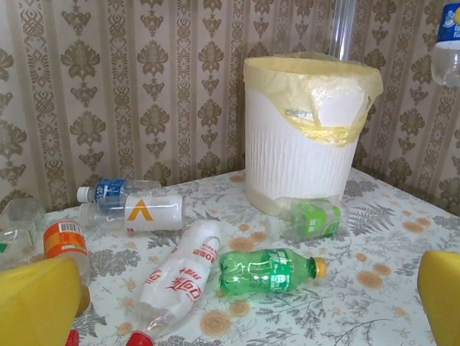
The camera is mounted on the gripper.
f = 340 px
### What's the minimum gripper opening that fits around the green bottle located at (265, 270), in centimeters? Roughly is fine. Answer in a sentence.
The green bottle located at (265, 270) has a width of 6 centimeters.

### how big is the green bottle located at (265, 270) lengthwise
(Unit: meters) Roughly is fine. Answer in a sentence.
The maximum extent of the green bottle located at (265, 270) is roughly 0.16 meters.

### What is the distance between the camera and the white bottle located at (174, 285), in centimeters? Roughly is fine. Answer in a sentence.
The white bottle located at (174, 285) sits 46 centimeters from the camera.

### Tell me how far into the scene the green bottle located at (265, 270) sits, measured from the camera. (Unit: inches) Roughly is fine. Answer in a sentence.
The distance between the lens and the green bottle located at (265, 270) is 19 inches.

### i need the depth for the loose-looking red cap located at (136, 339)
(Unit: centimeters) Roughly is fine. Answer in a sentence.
Measured from the camera, the loose-looking red cap located at (136, 339) is 39 centimeters away.

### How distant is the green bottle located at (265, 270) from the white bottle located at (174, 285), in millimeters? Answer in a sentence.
The direct distance between the white bottle located at (174, 285) and the green bottle located at (265, 270) works out to 128 millimeters.

